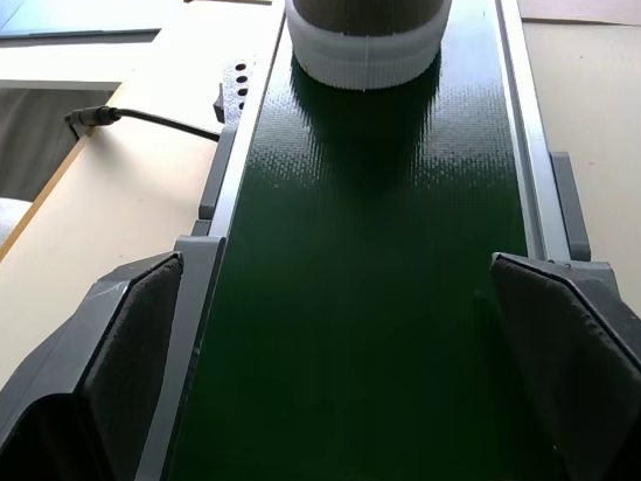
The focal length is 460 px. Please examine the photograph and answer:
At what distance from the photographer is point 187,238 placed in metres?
0.12

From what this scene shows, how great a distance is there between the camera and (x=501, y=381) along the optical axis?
95 millimetres

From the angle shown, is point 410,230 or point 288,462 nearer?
point 288,462

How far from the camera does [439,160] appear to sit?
134mm

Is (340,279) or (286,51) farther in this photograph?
(286,51)

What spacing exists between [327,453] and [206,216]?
2.98 inches

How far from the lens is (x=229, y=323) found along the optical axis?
11.1 cm

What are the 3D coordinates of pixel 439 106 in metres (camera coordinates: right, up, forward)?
(0.037, 0.042, 0.145)

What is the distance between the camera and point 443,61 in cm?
15.7

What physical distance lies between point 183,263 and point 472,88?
0.343 ft

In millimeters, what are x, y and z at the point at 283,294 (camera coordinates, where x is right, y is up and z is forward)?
(-9, -13, 113)

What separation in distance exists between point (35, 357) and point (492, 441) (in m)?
0.08

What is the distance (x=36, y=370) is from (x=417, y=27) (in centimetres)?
12.9

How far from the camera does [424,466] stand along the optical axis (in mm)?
89

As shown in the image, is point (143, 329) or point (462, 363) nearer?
point (143, 329)

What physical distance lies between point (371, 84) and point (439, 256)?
0.06 metres

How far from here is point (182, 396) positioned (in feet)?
0.32

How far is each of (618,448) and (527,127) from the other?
0.10 meters

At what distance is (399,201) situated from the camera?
0.12m

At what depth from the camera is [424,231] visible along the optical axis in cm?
11.7

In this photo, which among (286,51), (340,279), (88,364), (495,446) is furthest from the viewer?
(286,51)

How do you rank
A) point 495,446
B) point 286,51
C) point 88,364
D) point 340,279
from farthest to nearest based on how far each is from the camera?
1. point 286,51
2. point 340,279
3. point 495,446
4. point 88,364

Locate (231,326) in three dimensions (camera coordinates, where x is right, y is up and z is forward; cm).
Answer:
(-2.2, -2.1, 11.1)
